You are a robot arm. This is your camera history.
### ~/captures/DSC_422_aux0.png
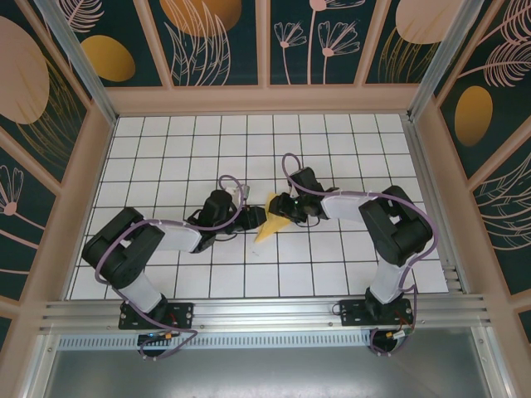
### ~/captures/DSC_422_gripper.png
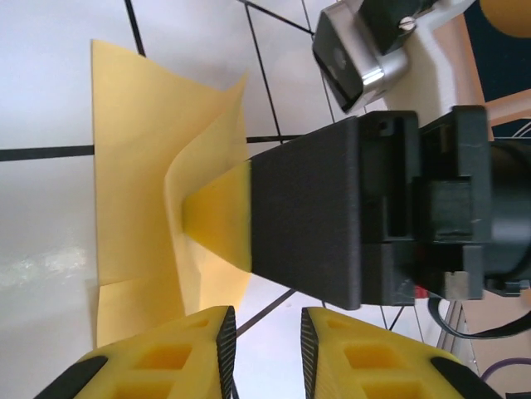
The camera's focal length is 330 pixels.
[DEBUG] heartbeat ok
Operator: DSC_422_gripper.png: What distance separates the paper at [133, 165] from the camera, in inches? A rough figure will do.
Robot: 6 inches
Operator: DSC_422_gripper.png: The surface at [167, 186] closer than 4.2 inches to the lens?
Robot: no
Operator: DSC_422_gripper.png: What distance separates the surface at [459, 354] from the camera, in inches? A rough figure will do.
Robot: 21 inches
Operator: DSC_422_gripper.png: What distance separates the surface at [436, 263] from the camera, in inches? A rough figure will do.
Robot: 4 inches
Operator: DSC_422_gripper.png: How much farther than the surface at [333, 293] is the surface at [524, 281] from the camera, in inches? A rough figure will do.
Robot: 1 inch
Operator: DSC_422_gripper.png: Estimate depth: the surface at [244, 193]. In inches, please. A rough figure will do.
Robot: 4 inches
